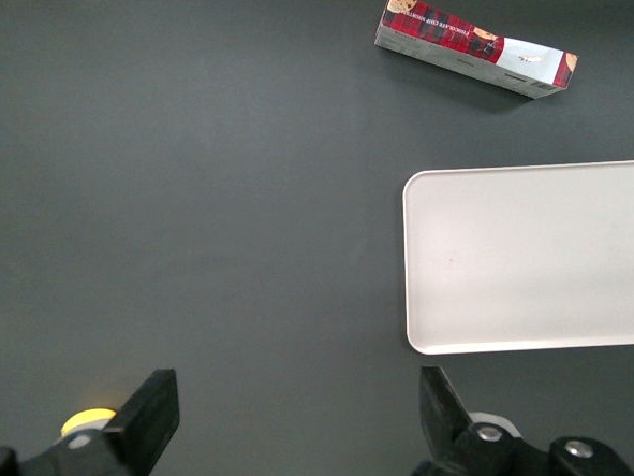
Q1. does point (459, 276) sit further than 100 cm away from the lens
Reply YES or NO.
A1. NO

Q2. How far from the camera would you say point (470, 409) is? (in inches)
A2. 24.0 in

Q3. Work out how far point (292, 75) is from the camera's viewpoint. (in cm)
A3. 55.6 cm

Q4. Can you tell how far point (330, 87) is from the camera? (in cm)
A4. 55.6 cm

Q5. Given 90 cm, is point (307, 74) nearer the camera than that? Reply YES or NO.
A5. YES

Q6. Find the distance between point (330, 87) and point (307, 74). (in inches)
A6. 1.4 in

